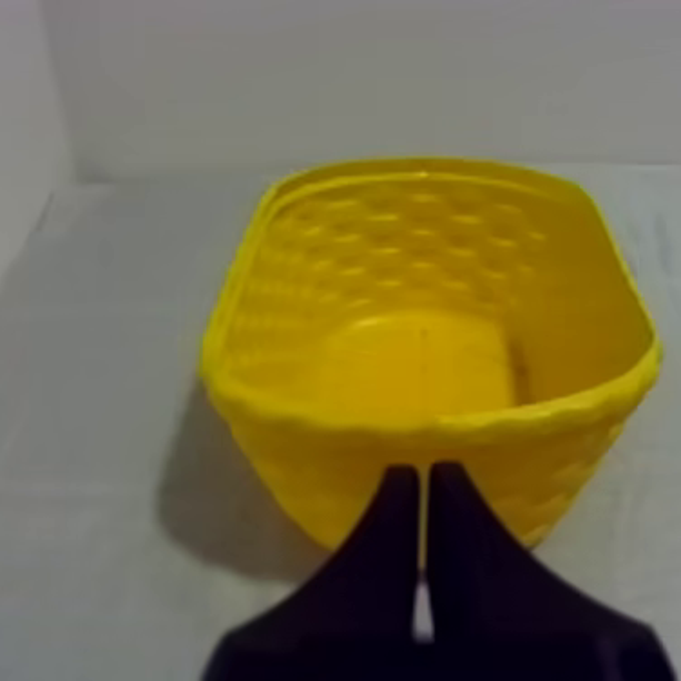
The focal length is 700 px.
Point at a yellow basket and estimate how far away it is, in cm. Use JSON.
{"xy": [433, 332], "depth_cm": 46.6}
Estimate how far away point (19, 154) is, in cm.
56.5
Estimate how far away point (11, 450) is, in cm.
38.6
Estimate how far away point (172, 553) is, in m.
0.33
